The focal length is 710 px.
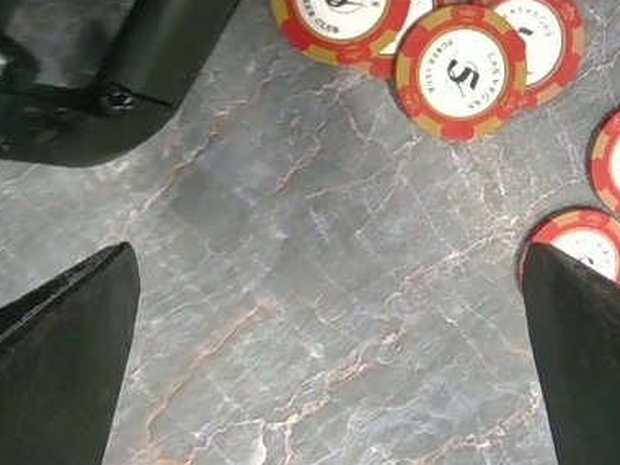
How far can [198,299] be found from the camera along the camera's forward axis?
0.23m

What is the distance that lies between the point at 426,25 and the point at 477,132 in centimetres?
3.6

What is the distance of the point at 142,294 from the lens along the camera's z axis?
22.5cm

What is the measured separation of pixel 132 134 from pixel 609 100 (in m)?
0.14

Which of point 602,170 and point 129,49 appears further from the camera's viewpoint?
point 602,170

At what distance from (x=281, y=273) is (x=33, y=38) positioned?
101mm

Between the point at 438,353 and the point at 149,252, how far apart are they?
10.0 centimetres

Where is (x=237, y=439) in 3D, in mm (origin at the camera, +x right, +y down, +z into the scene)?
(-24, 69, 244)

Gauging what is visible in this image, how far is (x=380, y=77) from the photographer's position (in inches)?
8.21

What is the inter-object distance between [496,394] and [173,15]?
6.45 inches

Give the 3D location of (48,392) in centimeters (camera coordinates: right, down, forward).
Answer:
(-3.8, 2.3, 10.5)

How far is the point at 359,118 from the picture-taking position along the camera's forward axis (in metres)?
0.21

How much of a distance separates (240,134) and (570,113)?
0.337 ft

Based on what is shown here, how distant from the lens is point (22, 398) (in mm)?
97

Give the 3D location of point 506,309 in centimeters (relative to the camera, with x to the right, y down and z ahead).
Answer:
(6.6, 2.5, 23.6)

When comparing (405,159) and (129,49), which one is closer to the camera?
(129,49)

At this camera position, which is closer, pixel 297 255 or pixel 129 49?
pixel 129 49

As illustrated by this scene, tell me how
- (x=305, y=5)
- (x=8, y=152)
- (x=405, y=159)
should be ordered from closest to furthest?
(x=8, y=152), (x=305, y=5), (x=405, y=159)

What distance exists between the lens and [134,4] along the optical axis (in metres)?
0.18

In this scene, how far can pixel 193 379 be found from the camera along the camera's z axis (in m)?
0.24

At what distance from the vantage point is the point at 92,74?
0.666 ft

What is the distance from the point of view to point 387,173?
8.60 inches

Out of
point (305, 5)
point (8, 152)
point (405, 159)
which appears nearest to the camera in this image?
point (8, 152)
